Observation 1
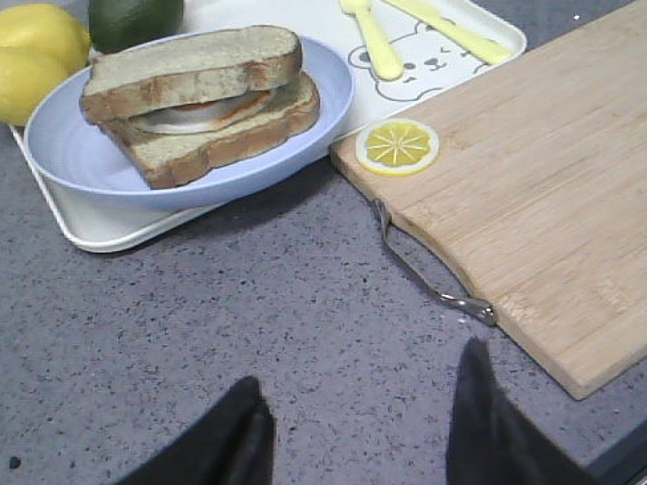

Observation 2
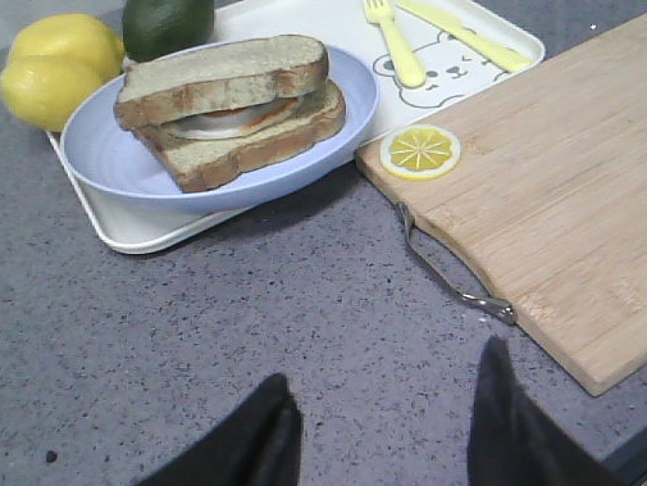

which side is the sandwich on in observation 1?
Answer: Left.
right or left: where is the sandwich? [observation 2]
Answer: Left.
